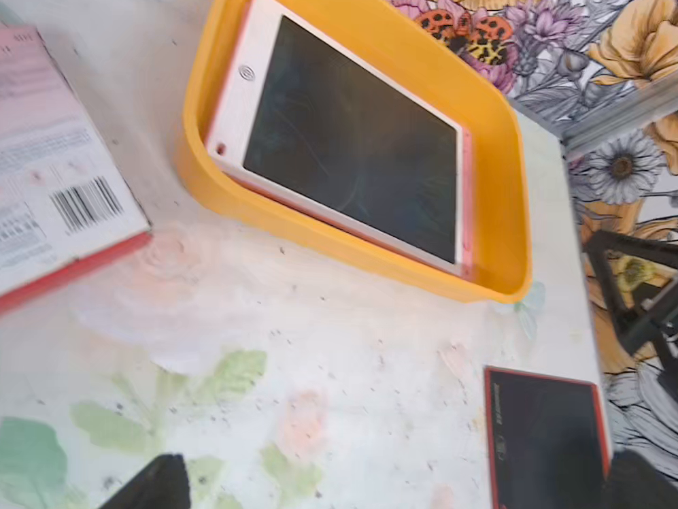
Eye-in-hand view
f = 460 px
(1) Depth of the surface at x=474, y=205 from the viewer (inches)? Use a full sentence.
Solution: From the lens, the surface at x=474, y=205 is about 20.0 in away.
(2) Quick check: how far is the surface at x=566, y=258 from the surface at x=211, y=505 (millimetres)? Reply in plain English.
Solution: Straight-line distance, the surface at x=566, y=258 to the surface at x=211, y=505: 534 mm.
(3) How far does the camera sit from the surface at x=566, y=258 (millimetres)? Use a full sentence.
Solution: The estimated depth of the surface at x=566, y=258 from the camera is 626 mm.
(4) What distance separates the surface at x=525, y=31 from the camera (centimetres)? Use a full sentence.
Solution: The surface at x=525, y=31 is at a depth of 58.5 cm.
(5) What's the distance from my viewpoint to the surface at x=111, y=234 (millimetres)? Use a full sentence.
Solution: The surface at x=111, y=234 sits 282 mm from the camera.
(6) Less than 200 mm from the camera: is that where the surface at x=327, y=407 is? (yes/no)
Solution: no
